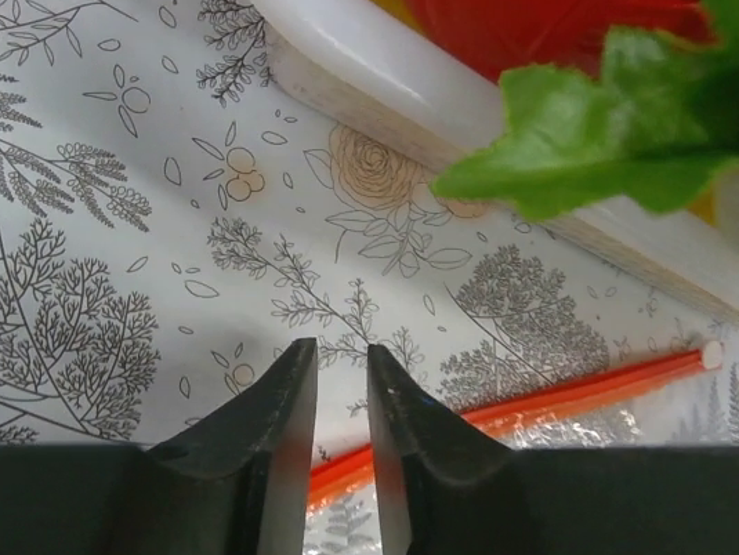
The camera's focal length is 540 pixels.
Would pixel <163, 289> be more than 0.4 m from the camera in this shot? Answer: No
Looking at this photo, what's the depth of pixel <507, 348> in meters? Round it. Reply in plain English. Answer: Roughly 0.23 m from the viewpoint.
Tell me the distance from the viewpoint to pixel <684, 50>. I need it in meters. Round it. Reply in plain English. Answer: About 0.07 m.
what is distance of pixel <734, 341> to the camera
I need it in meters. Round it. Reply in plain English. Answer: 0.30 m, roughly.
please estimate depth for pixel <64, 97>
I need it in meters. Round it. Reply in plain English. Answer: It's 0.16 m away.
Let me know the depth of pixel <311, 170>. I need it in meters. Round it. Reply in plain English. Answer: It's about 0.19 m away.
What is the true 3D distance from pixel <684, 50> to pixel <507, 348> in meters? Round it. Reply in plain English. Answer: The distance is about 0.17 m.
